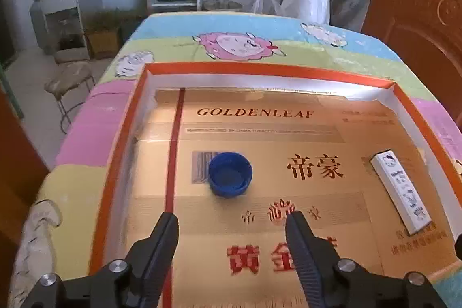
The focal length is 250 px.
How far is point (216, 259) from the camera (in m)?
0.144
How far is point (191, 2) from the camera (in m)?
1.364
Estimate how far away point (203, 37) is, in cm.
35.8
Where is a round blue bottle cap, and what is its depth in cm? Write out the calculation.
Position in the image: (229, 174)
Edges: (207, 175), (252, 175)
Apparent span = 252 - 207 = 45 px
Physical span ≈ 3.1 cm
Depth = focal length · physical span / apparent span = 250 · 3.1 / 45 = 17.2 cm
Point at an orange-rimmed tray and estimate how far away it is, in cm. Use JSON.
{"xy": [106, 178], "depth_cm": 14.0}
